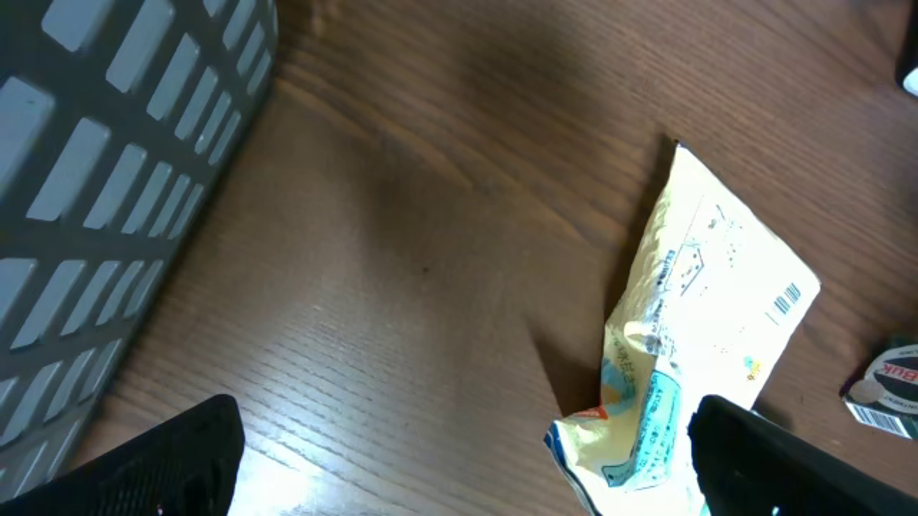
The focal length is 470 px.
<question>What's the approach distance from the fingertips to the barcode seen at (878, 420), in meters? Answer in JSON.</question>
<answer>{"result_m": 0.157}</answer>
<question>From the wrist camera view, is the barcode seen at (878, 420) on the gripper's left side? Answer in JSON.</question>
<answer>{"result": false}</answer>
